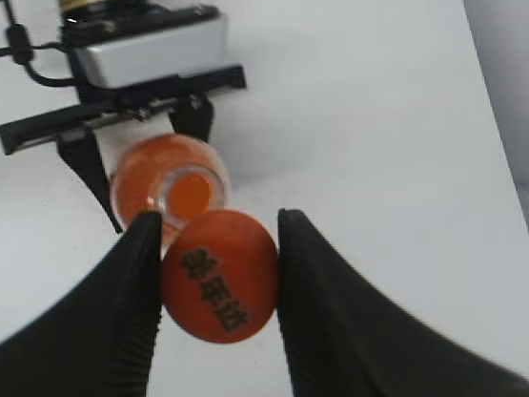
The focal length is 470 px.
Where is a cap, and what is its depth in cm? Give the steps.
Position in the image: (219, 275)
Endpoints: (219, 208), (219, 344)
Span in pixels = 344 - 208 = 136 px
Actual span: about 3.1 cm
Distance from the camera = focal length * actual span / span in pixels = 470 * 3.1 / 136 = 10.7 cm
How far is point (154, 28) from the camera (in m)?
0.217
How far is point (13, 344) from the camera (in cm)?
6.8
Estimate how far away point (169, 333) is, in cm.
40.1
